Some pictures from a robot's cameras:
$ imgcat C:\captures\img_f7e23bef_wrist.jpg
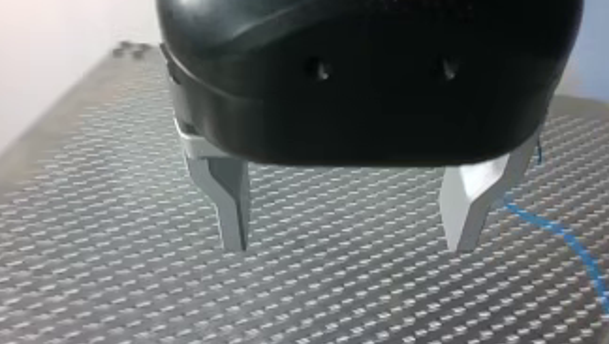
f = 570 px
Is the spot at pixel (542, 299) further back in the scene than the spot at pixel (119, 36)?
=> No.
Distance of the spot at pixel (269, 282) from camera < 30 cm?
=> No.
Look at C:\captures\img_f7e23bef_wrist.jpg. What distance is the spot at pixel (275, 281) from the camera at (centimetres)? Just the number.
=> 47.8
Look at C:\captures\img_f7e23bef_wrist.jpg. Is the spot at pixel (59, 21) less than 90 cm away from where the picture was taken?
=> No.
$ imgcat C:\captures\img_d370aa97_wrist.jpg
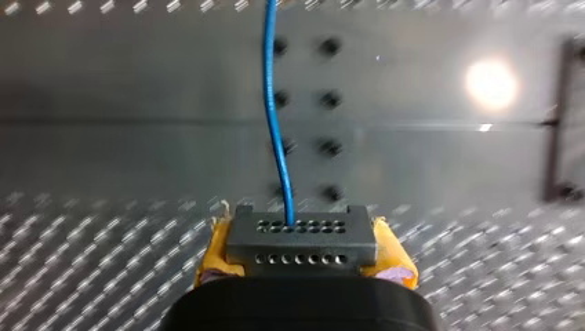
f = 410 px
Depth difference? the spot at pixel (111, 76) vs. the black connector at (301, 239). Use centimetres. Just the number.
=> 14.2
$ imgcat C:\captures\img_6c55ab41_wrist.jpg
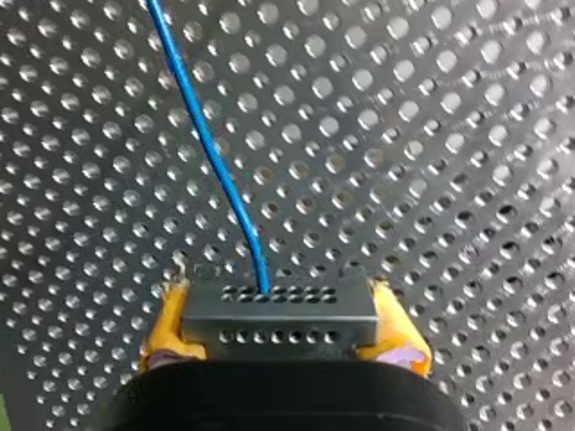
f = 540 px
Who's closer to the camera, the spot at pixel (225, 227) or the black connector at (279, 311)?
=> black connector at (279, 311)
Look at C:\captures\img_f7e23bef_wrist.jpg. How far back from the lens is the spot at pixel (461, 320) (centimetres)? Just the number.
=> 45.2
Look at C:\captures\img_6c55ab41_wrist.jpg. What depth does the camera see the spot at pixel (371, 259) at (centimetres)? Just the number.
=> 29.9
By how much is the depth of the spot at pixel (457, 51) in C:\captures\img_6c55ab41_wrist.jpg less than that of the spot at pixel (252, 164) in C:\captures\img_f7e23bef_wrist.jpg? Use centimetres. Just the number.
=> 35.8
